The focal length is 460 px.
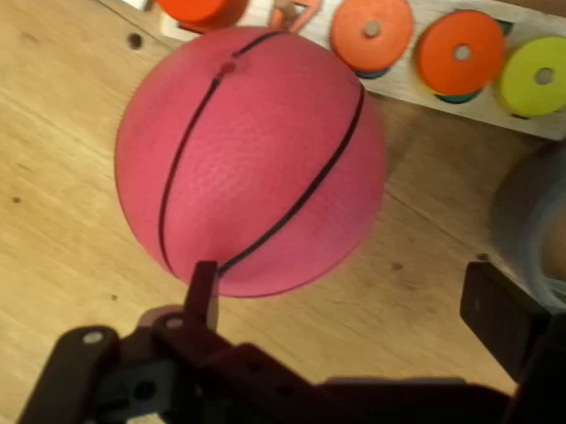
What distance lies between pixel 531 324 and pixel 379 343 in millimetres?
173

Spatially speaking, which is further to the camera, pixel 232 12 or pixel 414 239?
pixel 414 239

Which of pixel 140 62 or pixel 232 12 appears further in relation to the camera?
pixel 140 62

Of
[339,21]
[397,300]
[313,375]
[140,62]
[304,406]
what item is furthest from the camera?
[313,375]

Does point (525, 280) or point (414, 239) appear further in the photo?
point (414, 239)

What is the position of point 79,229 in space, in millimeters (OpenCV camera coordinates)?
(-135, 11, 297)

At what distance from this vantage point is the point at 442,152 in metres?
0.255

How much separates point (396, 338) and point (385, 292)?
0.032 metres

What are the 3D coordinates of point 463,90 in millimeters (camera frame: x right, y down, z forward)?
(82, -55, 216)

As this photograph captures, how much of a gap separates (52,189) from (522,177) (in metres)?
0.275

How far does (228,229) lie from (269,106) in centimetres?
4.4

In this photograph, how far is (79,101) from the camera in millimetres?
272

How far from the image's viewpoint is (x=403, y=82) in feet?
0.774

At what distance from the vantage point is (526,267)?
0.720 ft

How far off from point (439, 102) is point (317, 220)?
0.384ft

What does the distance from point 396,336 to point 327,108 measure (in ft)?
0.595

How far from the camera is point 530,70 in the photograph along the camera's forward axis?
218 millimetres

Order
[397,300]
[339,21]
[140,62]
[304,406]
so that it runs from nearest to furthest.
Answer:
1. [304,406]
2. [339,21]
3. [140,62]
4. [397,300]

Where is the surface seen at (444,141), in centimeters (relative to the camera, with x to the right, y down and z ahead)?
(8.7, -3.8, 25.3)

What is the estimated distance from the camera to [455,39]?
0.208 meters

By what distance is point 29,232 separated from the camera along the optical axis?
0.302 meters

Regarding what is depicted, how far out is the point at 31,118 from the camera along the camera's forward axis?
27.9 centimetres

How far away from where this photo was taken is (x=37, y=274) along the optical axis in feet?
1.021
